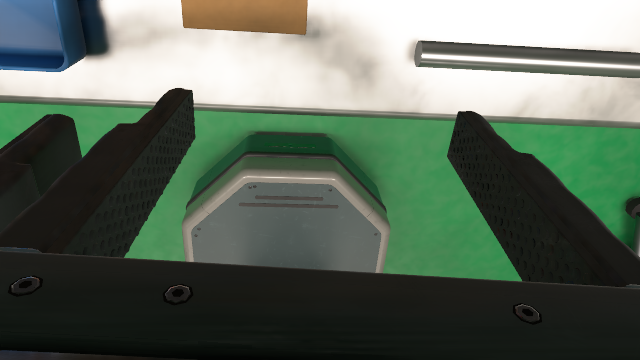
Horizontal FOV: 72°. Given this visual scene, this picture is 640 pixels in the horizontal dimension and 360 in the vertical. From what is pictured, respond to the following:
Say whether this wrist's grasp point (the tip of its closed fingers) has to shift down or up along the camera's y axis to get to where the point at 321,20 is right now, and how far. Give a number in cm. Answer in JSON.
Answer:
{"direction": "up", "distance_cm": 9.2}

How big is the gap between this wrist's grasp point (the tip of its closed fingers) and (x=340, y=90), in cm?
15.5

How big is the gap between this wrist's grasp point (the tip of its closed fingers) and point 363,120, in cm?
109.3

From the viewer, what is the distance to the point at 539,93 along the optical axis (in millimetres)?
366

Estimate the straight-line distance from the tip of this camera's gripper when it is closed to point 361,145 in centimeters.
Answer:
112.5

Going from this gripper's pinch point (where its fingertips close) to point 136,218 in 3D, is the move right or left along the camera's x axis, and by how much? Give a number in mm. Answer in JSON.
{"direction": "left", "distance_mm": 59}

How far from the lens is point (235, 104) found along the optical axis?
0.35 metres

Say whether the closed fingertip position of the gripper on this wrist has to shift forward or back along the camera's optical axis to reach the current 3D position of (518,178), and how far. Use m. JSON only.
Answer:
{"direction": "back", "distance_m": 0.061}

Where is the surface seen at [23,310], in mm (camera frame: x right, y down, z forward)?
(-45, 20, 66)

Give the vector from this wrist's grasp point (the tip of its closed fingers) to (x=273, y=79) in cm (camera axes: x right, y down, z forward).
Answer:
(-3.9, -5.3, 14.0)

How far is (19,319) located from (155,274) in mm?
20

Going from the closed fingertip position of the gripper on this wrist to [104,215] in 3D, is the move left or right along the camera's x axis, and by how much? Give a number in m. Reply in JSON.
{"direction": "left", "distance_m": 0.058}

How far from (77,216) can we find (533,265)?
0.413ft

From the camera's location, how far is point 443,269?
5.203 ft

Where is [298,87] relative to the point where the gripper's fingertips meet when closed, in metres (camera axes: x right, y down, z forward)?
(-0.019, -0.048, 0.144)

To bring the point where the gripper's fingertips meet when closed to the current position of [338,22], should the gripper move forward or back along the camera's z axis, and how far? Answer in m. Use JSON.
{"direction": "forward", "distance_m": 0.121}

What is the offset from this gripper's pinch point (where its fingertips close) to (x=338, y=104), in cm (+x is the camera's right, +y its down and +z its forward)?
(1.3, -3.6, 15.3)

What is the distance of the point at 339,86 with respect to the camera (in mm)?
352

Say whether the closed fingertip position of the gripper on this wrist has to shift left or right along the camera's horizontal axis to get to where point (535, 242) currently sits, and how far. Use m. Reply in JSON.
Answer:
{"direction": "right", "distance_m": 0.062}

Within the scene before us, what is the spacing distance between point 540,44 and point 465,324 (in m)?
0.34
